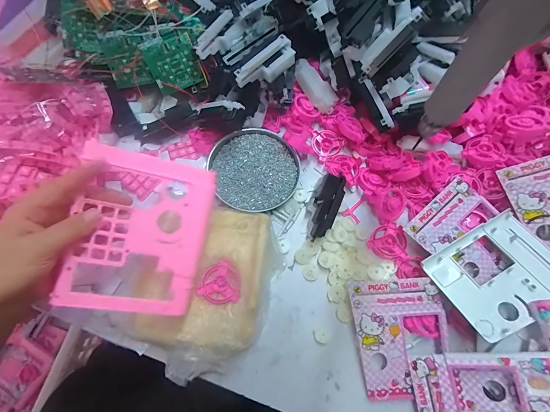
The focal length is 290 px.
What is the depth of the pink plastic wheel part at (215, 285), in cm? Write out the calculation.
Edges: (222, 259), (222, 304)
Physical size ~ 5.9 cm
Apparent size = 304 - 259 = 45 px
Depth = focal length * physical size / apparent size = 290 * 5.9 / 45 = 38.0 cm
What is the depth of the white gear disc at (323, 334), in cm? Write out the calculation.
Edges: (313, 335), (331, 335)
Physical size ~ 2.4 cm
Apparent size = 331 - 313 = 18 px
Depth = focal length * physical size / apparent size = 290 * 2.4 / 18 = 38.7 cm
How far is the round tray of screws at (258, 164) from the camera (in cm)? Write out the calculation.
Edges: (205, 167), (300, 167)
Physical size ~ 14.3 cm
Apparent size = 300 - 205 = 95 px
Depth = focal length * physical size / apparent size = 290 * 14.3 / 95 = 43.7 cm
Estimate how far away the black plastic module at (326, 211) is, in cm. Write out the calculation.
Edges: (336, 176), (312, 241)
Physical size ~ 9.9 cm
Apparent size = sqrt((336 - 312)**2 + (241 - 176)**2) = 69 px
Depth = focal length * physical size / apparent size = 290 * 9.9 / 69 = 41.6 cm
